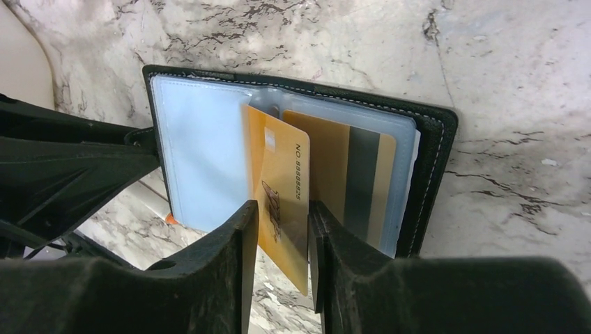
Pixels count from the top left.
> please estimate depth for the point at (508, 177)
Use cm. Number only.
10.5
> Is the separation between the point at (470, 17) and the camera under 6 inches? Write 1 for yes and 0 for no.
1
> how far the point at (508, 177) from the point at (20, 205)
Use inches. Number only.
9.2
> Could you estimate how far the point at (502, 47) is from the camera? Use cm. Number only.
9.2
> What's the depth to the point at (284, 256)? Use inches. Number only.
5.7
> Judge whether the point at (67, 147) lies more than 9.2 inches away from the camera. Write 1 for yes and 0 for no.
0
